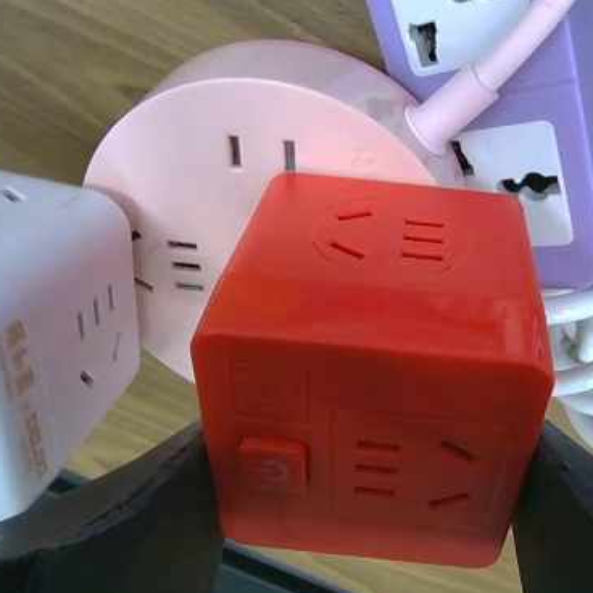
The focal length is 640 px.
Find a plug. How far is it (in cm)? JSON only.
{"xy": [8, 339], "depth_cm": 11.5}
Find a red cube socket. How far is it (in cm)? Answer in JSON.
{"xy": [374, 371], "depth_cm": 10.2}
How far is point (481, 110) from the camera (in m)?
0.14
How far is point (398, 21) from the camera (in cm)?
15.4
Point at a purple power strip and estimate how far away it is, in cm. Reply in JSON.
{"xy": [568, 86], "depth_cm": 14.5}
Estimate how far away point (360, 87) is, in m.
0.14
